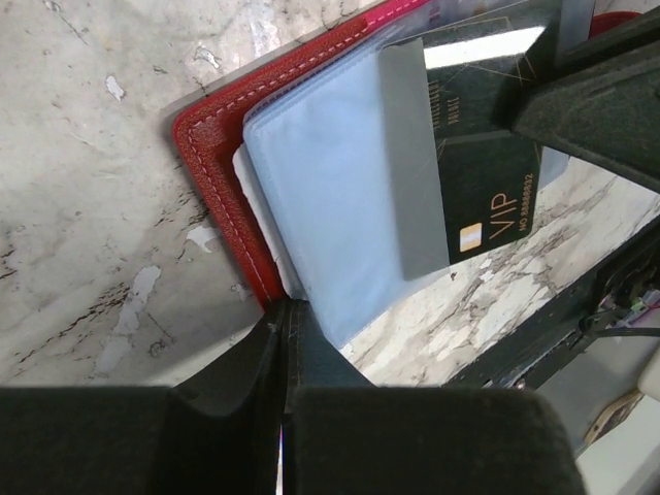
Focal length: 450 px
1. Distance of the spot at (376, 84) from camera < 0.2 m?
yes
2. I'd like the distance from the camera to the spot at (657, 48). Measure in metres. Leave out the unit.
0.119
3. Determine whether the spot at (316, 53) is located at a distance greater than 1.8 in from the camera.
yes
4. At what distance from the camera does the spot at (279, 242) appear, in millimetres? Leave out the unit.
126
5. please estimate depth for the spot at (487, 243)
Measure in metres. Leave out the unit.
0.170
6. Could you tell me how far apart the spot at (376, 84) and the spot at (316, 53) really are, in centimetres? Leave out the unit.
1.9
